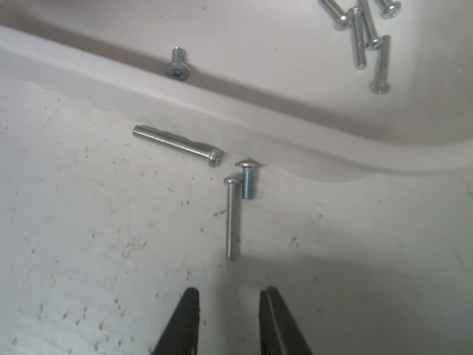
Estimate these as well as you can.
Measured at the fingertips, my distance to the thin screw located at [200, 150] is 0.063 metres.
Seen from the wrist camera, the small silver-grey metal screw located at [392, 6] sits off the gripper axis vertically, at 0.083 metres up.
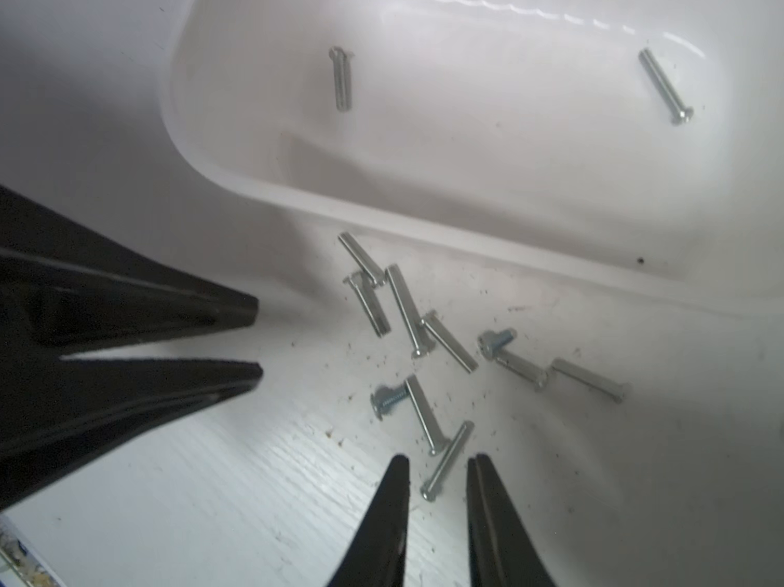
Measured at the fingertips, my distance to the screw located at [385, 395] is 0.074 metres.
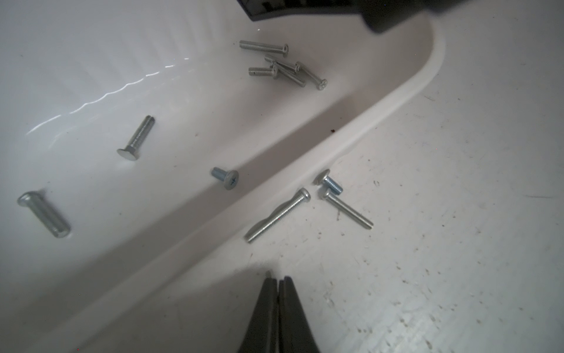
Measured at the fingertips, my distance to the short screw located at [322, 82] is 0.136 metres.
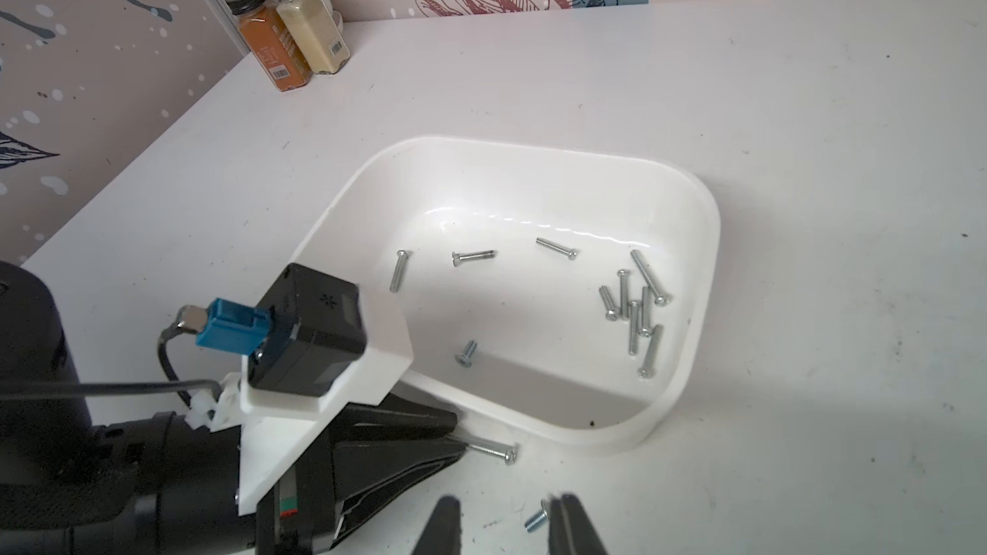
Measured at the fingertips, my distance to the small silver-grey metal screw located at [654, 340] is 0.195 metres.
